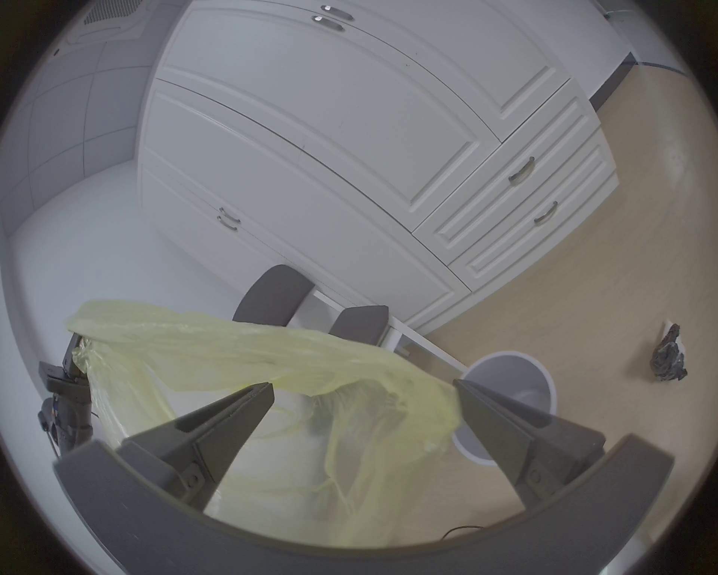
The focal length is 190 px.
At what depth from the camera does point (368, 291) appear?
812 mm

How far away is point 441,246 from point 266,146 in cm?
67.5

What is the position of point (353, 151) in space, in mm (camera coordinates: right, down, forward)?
(-15, -396, 493)

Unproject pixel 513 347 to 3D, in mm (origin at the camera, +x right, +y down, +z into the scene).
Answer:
(508, 197, 522)

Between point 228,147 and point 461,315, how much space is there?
1148 mm

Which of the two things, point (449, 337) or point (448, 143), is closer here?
point (448, 143)

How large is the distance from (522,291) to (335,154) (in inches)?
31.45

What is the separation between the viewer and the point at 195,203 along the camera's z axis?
0.66m

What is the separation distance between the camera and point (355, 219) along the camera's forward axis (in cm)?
62.7

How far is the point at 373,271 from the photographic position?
29.31 inches

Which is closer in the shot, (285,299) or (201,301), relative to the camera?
(285,299)

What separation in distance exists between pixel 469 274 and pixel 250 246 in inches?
35.49

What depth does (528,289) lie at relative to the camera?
1.879 feet

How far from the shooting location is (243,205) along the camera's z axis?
0.65m

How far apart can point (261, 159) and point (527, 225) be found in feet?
3.01

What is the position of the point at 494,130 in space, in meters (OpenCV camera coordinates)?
(0.377, -0.437, 0.377)

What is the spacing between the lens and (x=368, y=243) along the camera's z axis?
0.67 meters

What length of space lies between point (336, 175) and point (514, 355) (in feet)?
2.16

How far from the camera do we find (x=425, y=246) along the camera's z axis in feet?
2.10

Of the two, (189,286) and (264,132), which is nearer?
(264,132)

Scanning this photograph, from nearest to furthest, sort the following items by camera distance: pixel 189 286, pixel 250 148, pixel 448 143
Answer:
pixel 448 143 < pixel 250 148 < pixel 189 286

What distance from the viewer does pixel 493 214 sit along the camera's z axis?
0.52 m

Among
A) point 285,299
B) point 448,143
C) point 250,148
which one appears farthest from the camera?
point 285,299
